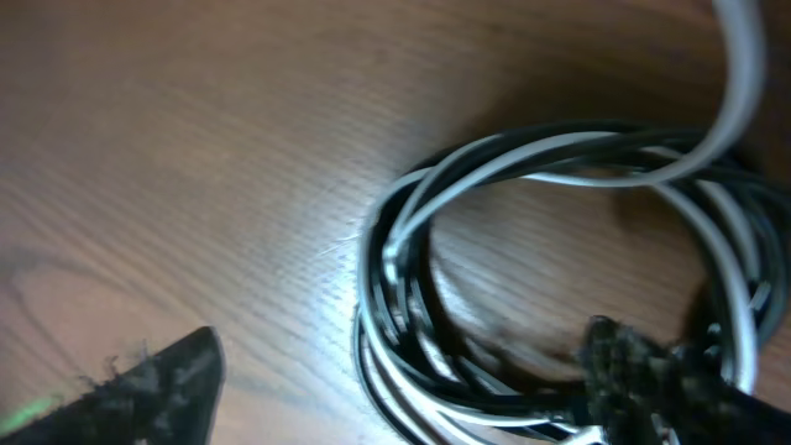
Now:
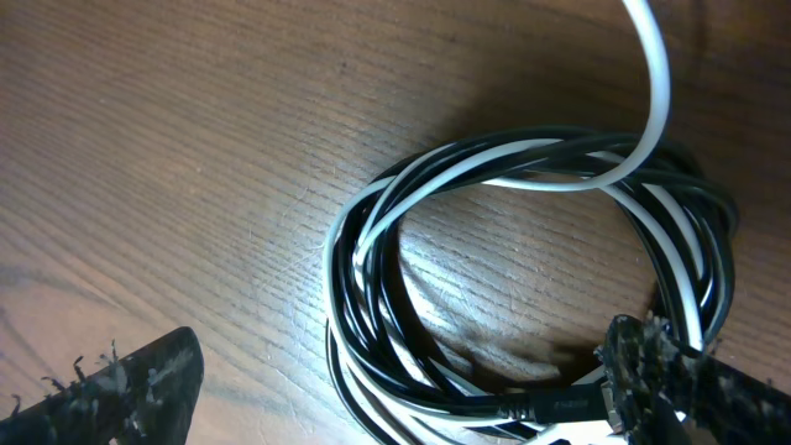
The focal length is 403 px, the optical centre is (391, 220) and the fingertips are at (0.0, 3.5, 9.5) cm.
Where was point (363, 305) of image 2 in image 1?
[394, 300]
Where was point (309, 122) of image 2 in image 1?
[341, 111]
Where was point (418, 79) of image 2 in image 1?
[458, 69]
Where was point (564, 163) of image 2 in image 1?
[615, 158]
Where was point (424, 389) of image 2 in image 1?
[452, 386]
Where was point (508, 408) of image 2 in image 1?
[543, 409]
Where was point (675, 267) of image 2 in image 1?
[728, 268]
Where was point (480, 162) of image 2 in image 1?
[525, 155]
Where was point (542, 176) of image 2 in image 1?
[588, 171]
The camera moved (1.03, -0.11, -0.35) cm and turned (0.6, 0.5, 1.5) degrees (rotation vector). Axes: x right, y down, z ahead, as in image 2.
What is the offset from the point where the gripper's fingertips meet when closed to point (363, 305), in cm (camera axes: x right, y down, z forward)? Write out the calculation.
In image 1: (394, 300)
Lens distortion: small
Without the rotation = (394, 300) rotated by (-0.6, -0.5, -1.5) degrees = (393, 304)
Disparity in x = 393 − 363 = 30 px
Pixels from centre = 393 − 391 = 2 px
Depth = (focal length × move right − pixels from centre × move ahead) ÷ disparity = (403 × 1.03 − 2 × (-0.35)) ÷ 30 = (415.09 − (-0.7)) ÷ 30 = 415.79 ÷ 30 = 13.9 cm
Right of the camera = (x − centre x) × depth ÷ focal length = (363 − 391) × 13.9 ÷ 403 = -1.0 cm
Down from the camera = (y − centre y) × depth ÷ focal length = (305 − 220) × 13.9 ÷ 403 = 2.9 cm
From the fingertips = (right, down, depth) − fingertips = (-1.0, 2.9, 13.9) − (0.0, 3.5, 9.5) = (-1.0, -0.6, 4.4) cm
Between the fingers? no
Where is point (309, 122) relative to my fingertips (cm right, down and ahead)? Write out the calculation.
In image 1: (341, 111)
Lens distortion: small
Without the rotation = (341, 111) rotated by (-0.6, -0.5, -1.5) degrees = (335, 117)
Disparity in x = 335 − 309 = 26 px
Pixels from centre = 335 − 391 = -56 px
Depth = (focal length × move right − pixels from centre × move ahead) ÷ disparity = (403 × 1.03 − (-56) × (-0.35)) ÷ 26 = (415.09 − 19.6) ÷ 26 = 395.49 ÷ 26 = 15.2 cm
Right of the camera = (x − centre x) × depth ÷ focal length = (309 − 391) × 15.2 ÷ 403 = -3.1 cm
Down from the camera = (y − centre y) × depth ÷ focal length = (122 − 220) × 15.2 ÷ 403 = -3.7 cm
From the fingertips = (right, down, depth) − fingertips = (-3.1, -3.7, 15.2) − (0.0, 3.5, 9.5) = (-3.1, -7.2, 5.7) cm
Between the fingers? no
